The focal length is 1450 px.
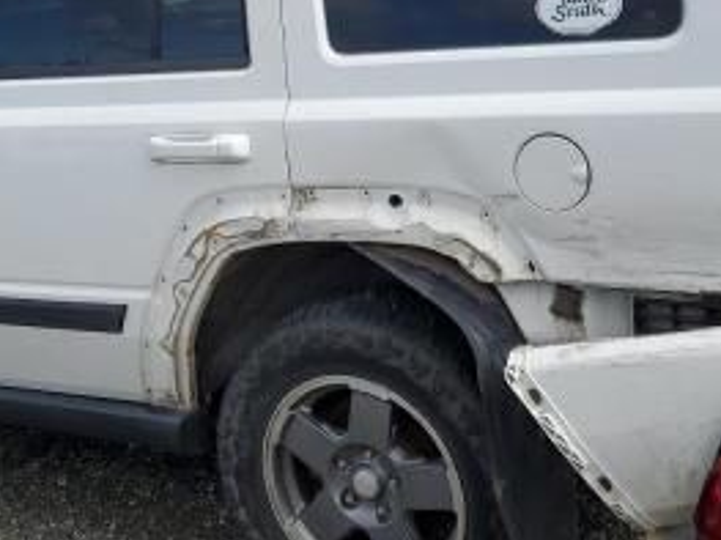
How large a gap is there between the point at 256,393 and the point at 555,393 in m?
0.76

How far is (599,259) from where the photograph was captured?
2.80 m

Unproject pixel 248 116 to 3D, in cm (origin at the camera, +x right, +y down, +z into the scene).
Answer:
(-24, -33, 310)

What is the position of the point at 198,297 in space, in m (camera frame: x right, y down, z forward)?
(-0.36, 0.06, 3.27)

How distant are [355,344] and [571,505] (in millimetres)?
564

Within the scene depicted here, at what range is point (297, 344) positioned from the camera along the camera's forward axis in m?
3.17

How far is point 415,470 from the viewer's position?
3149 millimetres

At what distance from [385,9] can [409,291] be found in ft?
2.03

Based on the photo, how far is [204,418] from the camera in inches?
136

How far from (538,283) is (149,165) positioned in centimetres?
92

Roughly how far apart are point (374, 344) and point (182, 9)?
87 cm

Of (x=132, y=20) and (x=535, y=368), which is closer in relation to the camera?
(x=535, y=368)

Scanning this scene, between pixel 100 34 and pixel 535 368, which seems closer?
pixel 535 368

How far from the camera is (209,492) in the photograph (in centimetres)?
419

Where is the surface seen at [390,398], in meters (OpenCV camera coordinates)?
(0.06, 0.27, 3.11)

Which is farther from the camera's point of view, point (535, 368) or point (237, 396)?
point (237, 396)

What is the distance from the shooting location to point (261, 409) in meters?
3.26

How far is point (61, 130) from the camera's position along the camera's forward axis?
11.0 ft

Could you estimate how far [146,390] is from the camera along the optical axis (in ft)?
11.4

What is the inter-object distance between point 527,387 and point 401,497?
0.51 metres

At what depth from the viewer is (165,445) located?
3460 mm
